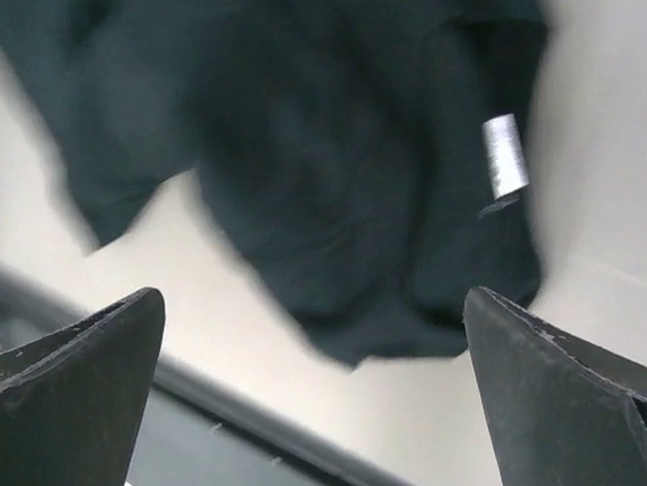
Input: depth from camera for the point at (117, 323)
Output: around 0.115 metres
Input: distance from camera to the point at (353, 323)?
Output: around 0.284 metres
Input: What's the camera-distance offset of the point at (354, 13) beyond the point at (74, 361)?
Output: around 0.140 metres
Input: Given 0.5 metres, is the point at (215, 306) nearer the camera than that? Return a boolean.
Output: true
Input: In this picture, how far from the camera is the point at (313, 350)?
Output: around 0.333 metres
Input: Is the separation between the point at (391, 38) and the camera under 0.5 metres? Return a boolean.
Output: true
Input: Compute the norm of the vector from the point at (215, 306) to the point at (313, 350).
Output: around 0.076 metres
